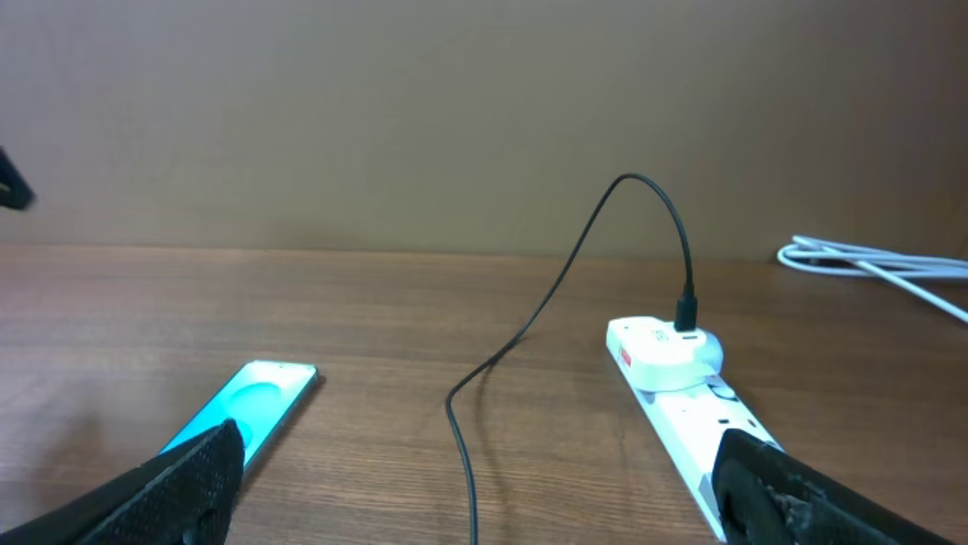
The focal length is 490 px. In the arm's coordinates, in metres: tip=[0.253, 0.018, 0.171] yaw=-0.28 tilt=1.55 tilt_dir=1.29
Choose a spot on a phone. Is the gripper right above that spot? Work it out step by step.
Phone: at (269, 386)
Going straight down, the gripper lands: below the image
Gap right in the image ≈ -0.170 m
Gap up in the image ≈ 0.243 m
Image right, in the arm's axes = (cos(yaw), sin(yaw)) = (cos(-0.28), sin(-0.28)) = (0.961, -0.276)
Image up, in the arm's axes = (-sin(yaw), cos(yaw)) = (0.276, 0.961)
Move = gap right × image right + gap up × image up = -0.170 × (0.961, -0.276) + 0.243 × (0.276, 0.961) = (-0.096, 0.280) m
New position = tip + move = (0.253, 0.018) + (-0.096, 0.280) = (0.157, 0.298) m
Distance to move = √((-0.096)² + 0.280²) = 0.296 m
Lined up (within 0.02 m)? 0.296 ≥ 0.02, so no
